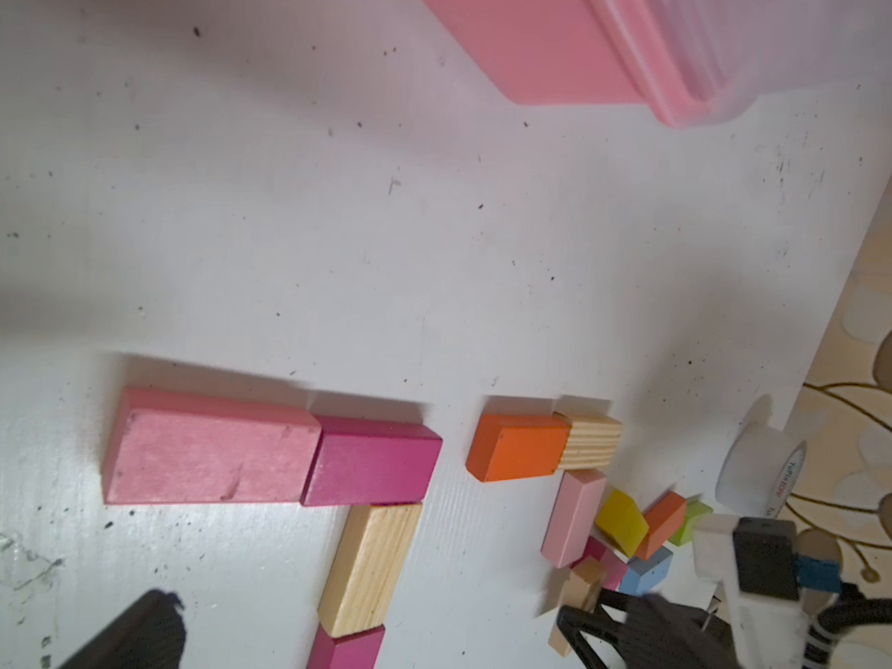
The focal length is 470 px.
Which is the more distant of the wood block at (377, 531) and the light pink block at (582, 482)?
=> the light pink block
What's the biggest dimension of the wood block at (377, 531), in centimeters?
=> 6.0cm
